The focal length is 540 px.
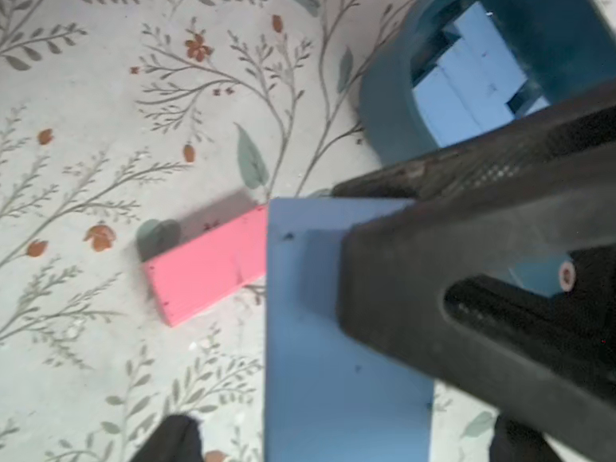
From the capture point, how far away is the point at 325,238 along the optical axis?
3.53 inches

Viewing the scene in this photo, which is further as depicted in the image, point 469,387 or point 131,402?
point 131,402

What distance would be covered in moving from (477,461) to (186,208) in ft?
0.698

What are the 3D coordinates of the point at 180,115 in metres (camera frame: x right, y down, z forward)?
(-0.059, -0.052, 0.252)

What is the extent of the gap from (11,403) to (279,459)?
0.556ft

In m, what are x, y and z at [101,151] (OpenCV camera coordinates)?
(-0.089, -0.034, 0.240)

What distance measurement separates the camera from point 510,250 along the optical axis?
0.074 metres

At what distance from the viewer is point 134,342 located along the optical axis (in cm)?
24.3

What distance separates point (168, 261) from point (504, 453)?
0.180 metres

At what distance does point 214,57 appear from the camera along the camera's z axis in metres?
0.259

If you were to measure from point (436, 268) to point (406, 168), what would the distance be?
0.117 feet

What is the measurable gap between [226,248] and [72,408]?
81 millimetres

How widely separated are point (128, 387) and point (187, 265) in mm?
50

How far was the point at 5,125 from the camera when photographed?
0.226 meters

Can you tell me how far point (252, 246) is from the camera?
0.833 ft

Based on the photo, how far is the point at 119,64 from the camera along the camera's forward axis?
24.2 cm

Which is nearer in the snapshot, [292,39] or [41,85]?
[41,85]

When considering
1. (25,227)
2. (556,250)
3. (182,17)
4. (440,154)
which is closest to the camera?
(556,250)

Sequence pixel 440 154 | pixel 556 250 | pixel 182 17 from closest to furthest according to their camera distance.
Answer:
1. pixel 556 250
2. pixel 440 154
3. pixel 182 17

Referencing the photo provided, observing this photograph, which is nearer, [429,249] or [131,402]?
[429,249]

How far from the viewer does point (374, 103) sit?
273 millimetres

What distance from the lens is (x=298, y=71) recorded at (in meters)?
0.274

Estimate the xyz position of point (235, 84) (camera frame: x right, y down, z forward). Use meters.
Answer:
(-0.036, -0.069, 0.262)
